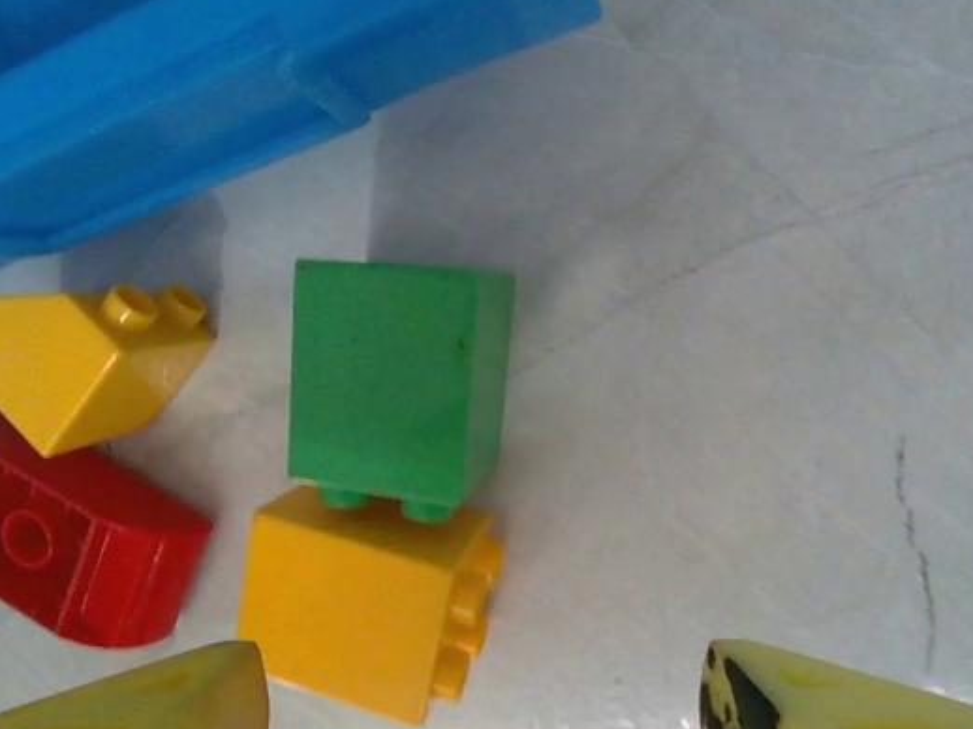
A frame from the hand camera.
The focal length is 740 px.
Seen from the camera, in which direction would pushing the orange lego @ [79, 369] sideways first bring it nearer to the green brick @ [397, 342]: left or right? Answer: Right.
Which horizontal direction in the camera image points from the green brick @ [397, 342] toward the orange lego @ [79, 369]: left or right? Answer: Left.
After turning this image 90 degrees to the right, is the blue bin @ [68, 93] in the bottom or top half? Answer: Top.
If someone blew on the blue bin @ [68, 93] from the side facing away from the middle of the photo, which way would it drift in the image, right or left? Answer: Right.
